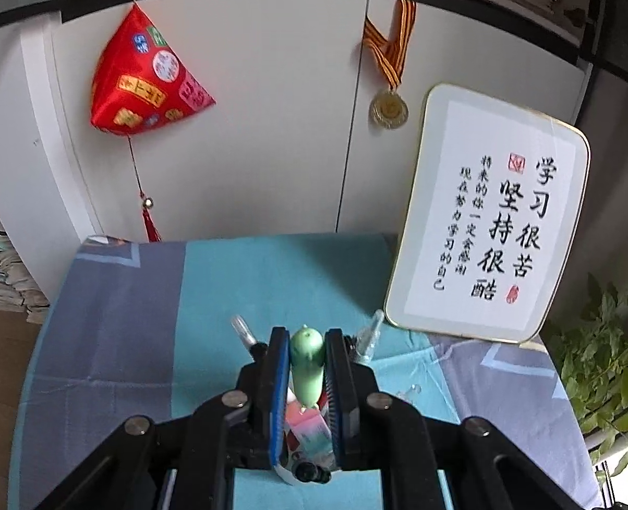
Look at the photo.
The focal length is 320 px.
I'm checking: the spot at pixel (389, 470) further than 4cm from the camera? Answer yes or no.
yes
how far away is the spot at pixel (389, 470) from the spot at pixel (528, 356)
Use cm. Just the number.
33.9
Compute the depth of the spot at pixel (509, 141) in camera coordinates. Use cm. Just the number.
24.3
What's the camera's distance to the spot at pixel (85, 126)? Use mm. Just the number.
431
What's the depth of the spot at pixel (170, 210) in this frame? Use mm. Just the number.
585
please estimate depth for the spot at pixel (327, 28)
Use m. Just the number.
0.393
